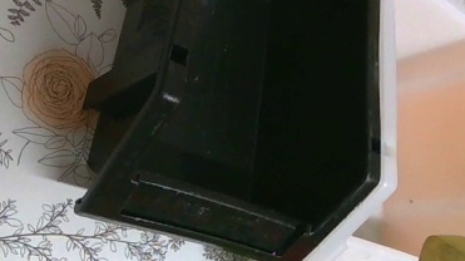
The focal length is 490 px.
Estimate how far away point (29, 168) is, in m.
0.216
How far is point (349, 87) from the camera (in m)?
0.244
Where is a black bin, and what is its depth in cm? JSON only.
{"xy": [235, 143], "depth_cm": 27.8}
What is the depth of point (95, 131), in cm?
23.5
